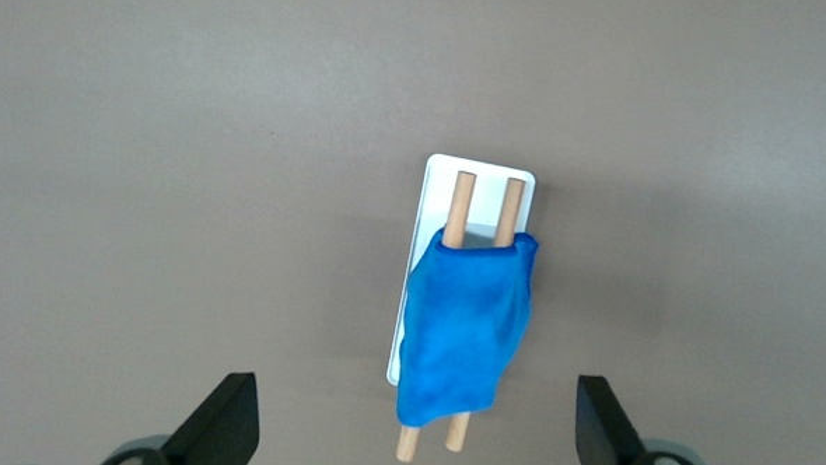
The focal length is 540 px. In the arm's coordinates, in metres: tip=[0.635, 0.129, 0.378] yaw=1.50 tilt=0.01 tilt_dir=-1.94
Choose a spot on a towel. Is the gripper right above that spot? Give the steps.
Towel: at (466, 313)
Going straight down, the gripper lands at: (443, 255)
Gap right in the image ≈ 0.018 m
Gap up in the image ≈ -0.049 m
Image right, in the arm's axes = (cos(yaw), sin(yaw)) = (cos(1.50), sin(1.50)) = (0.071, 0.997)
Image up, in the arm's axes = (-sin(yaw), cos(yaw)) = (-0.997, 0.071)
Move = gap right * image right + gap up * image up = 0.018 * (0.071, 0.997) + (-0.049) * (-0.997, 0.071) = (0.050, 0.014) m
New position = tip + move = (0.635, 0.129) + (0.050, 0.014) = (0.685, 0.143) m
Length of the move = sqrt(0.050^2 + 0.014^2) = 0.052 m
Lined up (within 0.02 m)? 0.052 >= 0.02, so no
